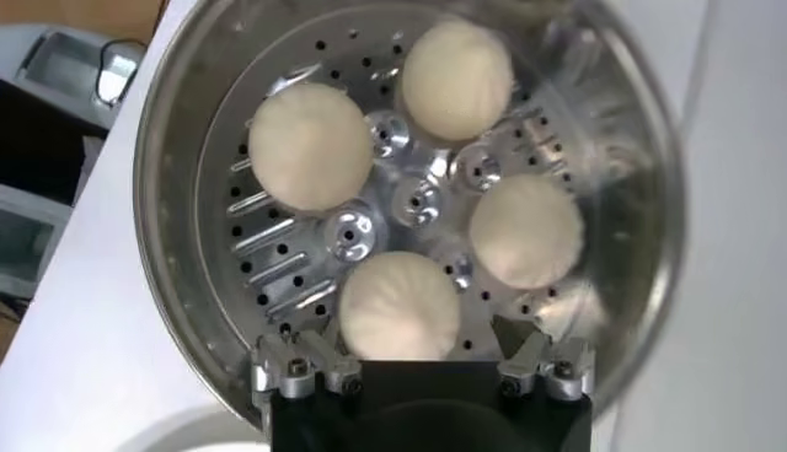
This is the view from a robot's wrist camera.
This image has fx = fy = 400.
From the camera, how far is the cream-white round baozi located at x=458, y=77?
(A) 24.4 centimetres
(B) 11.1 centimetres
(A) 24.4 centimetres
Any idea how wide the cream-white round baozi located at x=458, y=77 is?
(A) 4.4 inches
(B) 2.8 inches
(B) 2.8 inches
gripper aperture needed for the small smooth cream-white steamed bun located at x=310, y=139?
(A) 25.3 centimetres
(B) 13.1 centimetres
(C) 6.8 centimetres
(C) 6.8 centimetres
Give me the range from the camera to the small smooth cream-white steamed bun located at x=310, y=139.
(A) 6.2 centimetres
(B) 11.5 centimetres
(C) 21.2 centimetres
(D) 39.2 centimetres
(C) 21.2 centimetres
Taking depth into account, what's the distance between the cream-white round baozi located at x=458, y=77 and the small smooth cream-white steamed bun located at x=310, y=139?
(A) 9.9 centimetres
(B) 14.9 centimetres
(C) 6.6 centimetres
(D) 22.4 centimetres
(A) 9.9 centimetres
